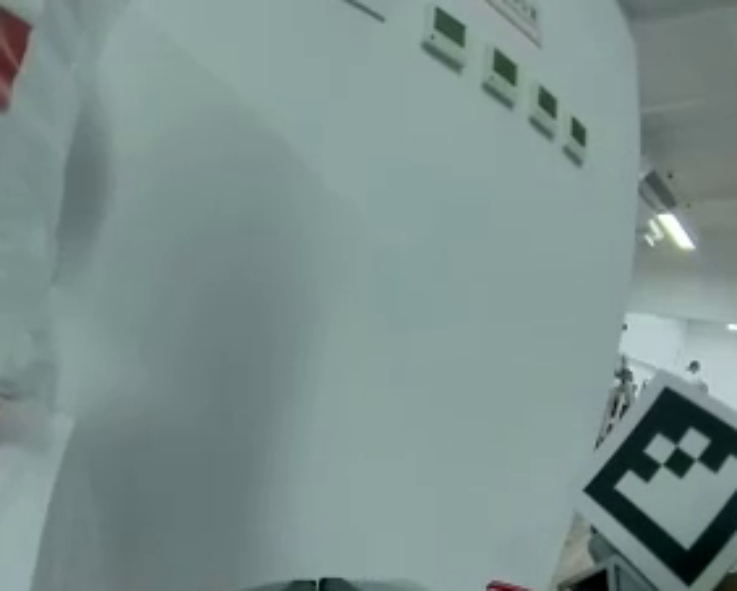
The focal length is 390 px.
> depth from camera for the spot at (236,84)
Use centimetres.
41.5 centimetres.
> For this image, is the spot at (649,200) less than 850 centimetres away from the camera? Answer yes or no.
Yes.
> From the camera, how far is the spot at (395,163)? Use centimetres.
53.7 centimetres.
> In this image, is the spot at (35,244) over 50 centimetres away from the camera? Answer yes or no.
No.
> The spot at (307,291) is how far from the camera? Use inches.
18.2 inches.
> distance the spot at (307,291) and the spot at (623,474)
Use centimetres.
38.5 centimetres.
